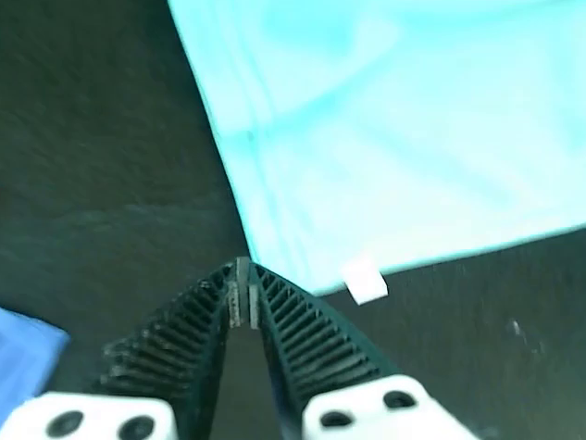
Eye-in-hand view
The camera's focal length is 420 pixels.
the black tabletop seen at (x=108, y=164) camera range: 17.7 centimeters.
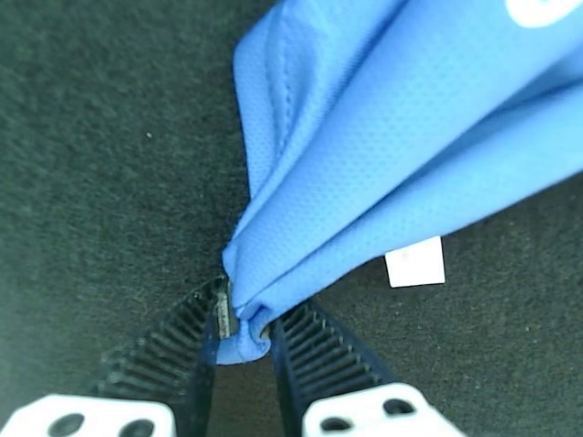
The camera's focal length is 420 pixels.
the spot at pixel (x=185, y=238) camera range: 13.0 centimeters.
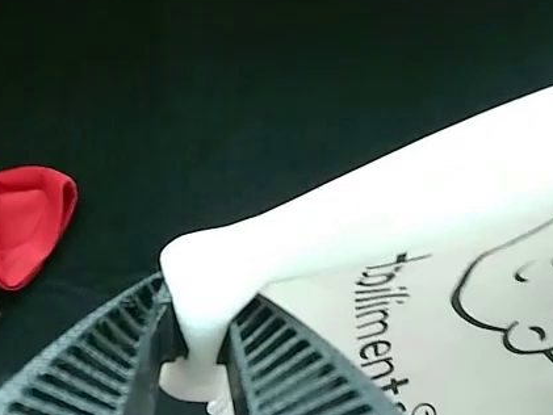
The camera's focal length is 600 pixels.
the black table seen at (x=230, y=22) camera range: 34.3 centimeters.
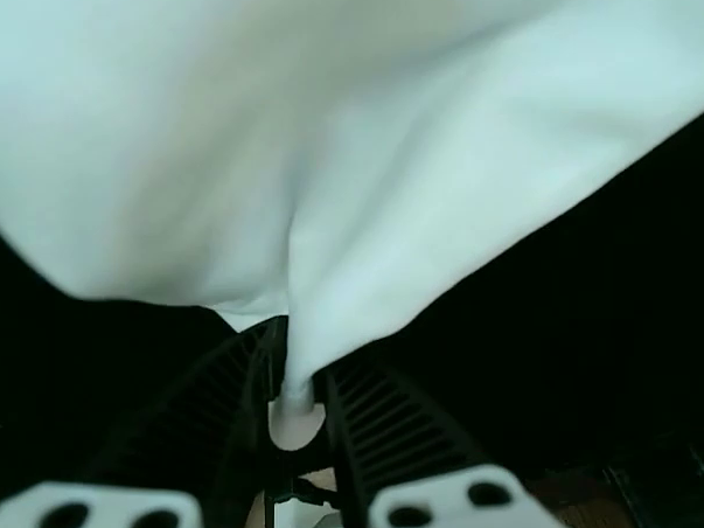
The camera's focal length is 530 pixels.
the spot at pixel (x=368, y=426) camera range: 11.1 centimeters.
